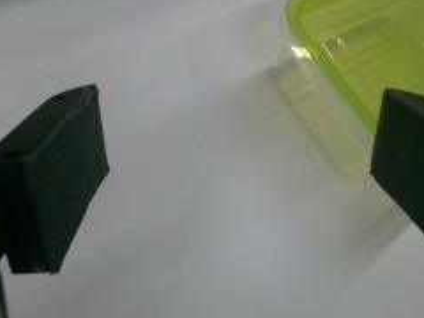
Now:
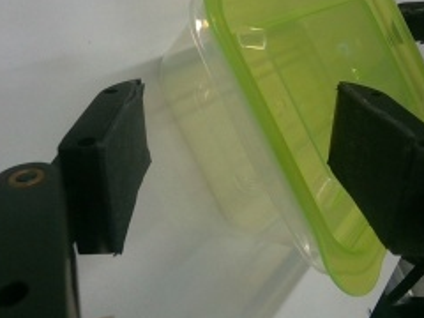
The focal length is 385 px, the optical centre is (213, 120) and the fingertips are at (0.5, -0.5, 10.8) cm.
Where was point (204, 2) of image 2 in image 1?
[288, 24]
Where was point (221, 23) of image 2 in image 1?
[305, 36]
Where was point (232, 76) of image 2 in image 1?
[322, 73]
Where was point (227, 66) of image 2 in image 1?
[316, 66]
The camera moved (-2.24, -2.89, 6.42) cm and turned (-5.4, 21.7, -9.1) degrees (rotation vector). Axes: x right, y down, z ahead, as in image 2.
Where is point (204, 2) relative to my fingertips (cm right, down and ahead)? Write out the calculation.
Match in image 1: (288, 24)
Lens distortion: small
Corrected for the turn = (288, 24) rotated by (5.4, -21.7, 9.1) degrees = (159, -13)
Parallax in x = 159 - 204 = -45 px
Pixels from centre = 159 - 213 = -54 px
Depth = (focal length * move right - pixels from centre * move ahead) / parallax = (385 * (-2.24) - (-54) * 6.42) / (-45) = (-862.4 - (-346.68)) / (-45) = -515.72 / (-45) = 11.5 cm
Right of the camera = (x - centre x) * depth / focal length = (204 - 213) * 11.5 / 385 = -0.3 cm
Down from the camera = (y - centre y) * depth / focal length = (2 - 120) * 11.5 / 385 = -3.5 cm
Offset = (right, down, depth) - fingertips = (-0.3, -3.5, 11.5) - (0.5, -0.5, 10.8) = (-0.8, -3.0, 0.7) cm
Between the fingers? no
